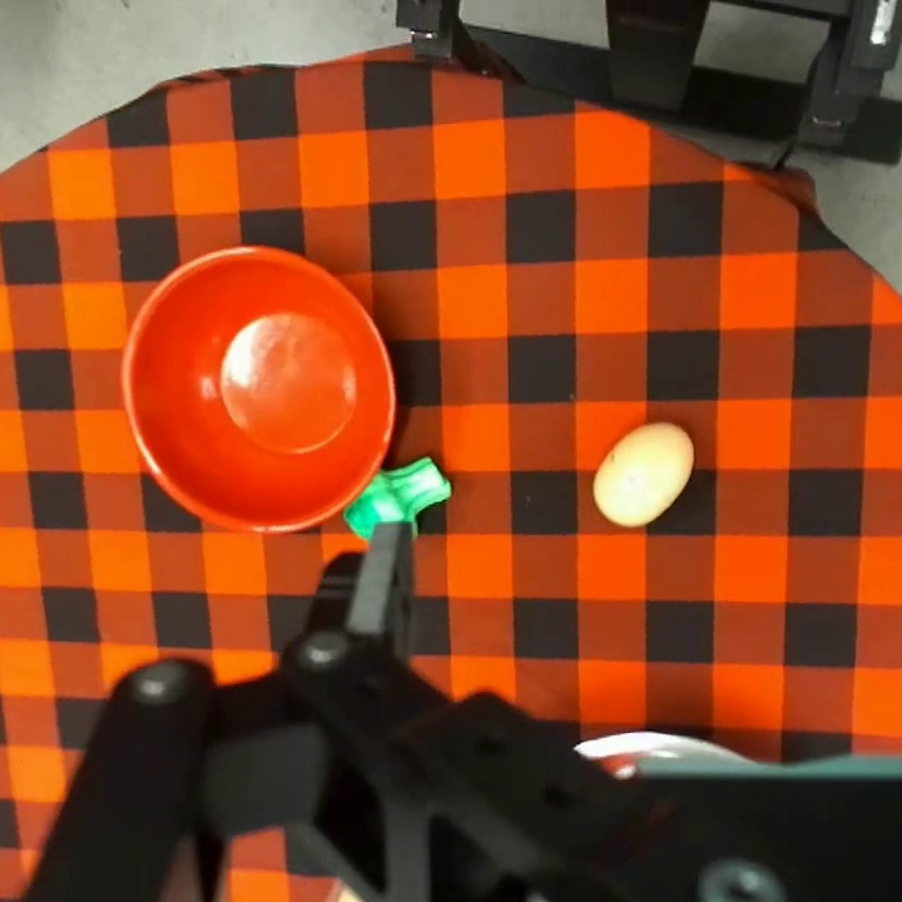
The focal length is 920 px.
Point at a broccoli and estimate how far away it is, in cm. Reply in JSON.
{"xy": [396, 492], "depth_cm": 54.2}
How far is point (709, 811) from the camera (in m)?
0.089
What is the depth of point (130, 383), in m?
0.530
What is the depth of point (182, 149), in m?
0.550
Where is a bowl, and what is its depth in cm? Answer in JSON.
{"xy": [259, 390], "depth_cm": 57.0}
